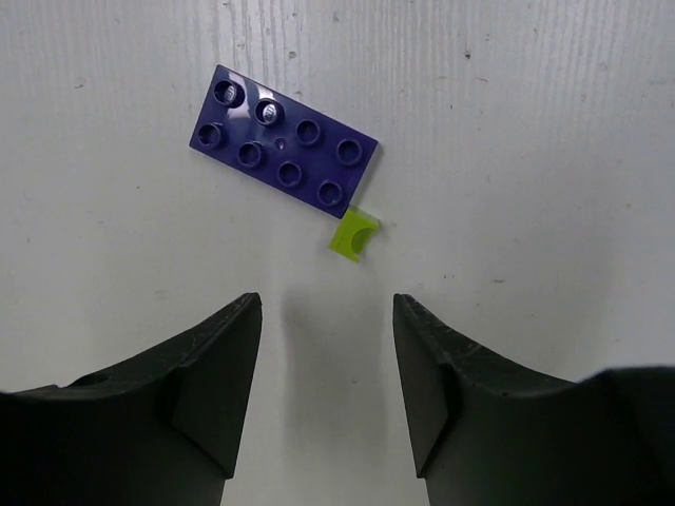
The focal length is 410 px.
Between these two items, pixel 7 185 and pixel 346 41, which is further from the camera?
pixel 7 185

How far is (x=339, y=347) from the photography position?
0.174 m

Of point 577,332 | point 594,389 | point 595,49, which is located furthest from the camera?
point 577,332

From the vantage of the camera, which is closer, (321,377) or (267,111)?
(267,111)

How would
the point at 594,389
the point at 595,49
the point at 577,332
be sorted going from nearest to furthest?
the point at 594,389 < the point at 595,49 < the point at 577,332

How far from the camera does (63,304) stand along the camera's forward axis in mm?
182

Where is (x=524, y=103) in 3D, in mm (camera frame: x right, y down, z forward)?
(65, -55, 145)

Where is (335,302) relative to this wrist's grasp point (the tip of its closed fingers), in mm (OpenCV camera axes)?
(4, 1, 20)

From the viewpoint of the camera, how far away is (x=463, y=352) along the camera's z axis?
0.296 feet

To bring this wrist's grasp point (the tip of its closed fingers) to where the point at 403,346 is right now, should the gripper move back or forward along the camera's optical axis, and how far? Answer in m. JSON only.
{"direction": "back", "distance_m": 0.024}

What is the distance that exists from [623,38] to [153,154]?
174 mm

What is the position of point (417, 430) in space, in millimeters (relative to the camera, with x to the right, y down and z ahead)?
(20, 45, 107)

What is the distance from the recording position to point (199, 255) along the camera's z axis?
0.559 ft

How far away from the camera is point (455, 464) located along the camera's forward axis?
7.3 cm

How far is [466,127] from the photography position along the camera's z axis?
149 mm

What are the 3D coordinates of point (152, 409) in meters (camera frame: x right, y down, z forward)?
(-0.030, 0.024, 0.066)

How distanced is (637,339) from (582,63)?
10.7 centimetres

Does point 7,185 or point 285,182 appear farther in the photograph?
point 7,185

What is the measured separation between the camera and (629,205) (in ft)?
0.493

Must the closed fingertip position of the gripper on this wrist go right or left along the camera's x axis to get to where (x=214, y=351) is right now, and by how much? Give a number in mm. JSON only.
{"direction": "left", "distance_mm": 24}

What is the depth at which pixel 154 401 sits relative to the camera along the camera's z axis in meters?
0.067

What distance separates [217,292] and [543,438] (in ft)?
0.483

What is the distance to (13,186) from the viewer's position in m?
0.171

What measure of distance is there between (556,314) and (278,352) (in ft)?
0.376

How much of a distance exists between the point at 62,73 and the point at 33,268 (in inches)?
3.28

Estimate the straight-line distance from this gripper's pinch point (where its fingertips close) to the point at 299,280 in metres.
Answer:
0.024

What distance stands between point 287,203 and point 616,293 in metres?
0.133
